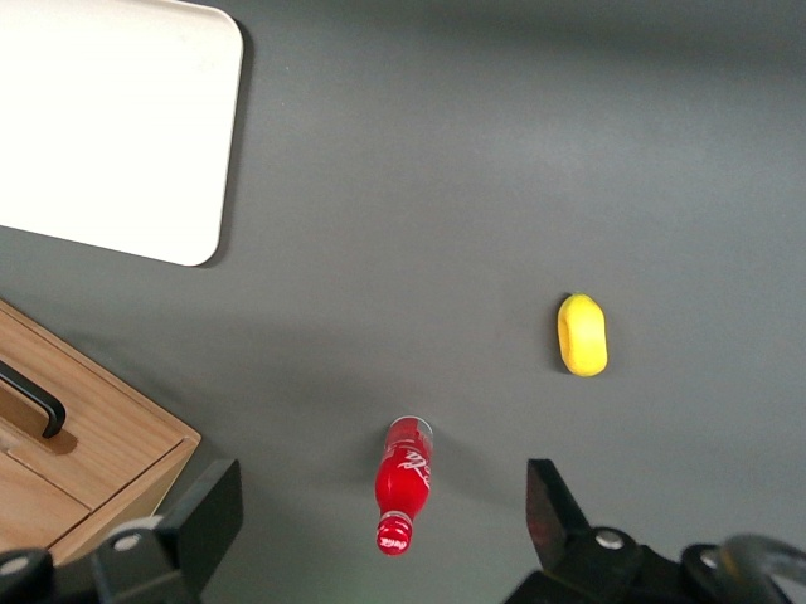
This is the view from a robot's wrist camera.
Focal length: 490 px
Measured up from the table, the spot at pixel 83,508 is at 168 millimetres.
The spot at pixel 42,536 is 207 millimetres above the table.
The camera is 524 millimetres above the table.
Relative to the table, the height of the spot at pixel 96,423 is 77 millimetres.
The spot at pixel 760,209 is 0 millimetres above the table.
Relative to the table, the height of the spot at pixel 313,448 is 0 millimetres.
